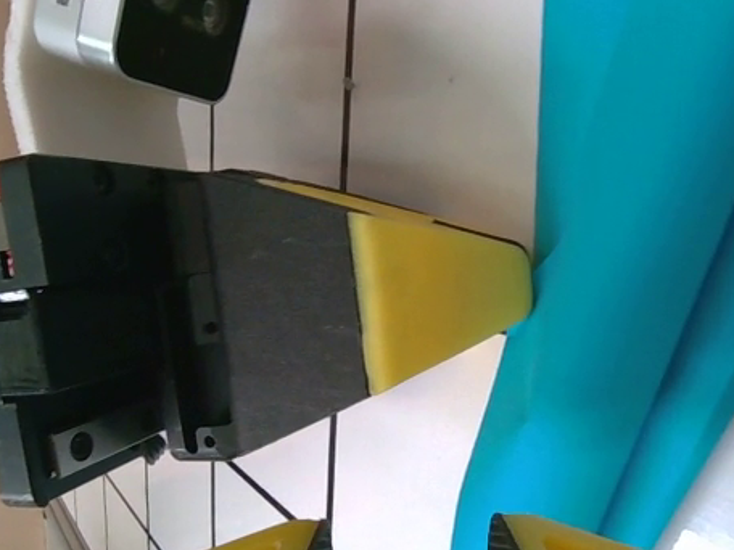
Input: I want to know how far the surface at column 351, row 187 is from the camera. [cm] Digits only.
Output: 19.8
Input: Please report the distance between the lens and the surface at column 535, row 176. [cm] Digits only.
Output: 14.1
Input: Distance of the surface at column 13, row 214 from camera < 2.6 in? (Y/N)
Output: N.
